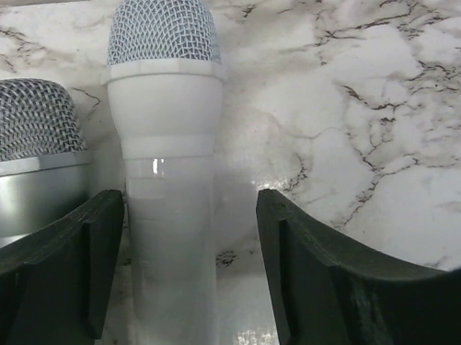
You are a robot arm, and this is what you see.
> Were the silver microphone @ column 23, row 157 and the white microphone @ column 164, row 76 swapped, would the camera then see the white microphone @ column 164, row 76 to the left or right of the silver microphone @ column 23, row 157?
left
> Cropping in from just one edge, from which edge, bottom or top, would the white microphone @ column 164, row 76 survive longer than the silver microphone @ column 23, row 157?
bottom
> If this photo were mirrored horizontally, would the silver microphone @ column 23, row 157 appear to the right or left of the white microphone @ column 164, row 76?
right
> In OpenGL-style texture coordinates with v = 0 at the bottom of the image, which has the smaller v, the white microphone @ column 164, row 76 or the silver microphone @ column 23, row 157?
the silver microphone
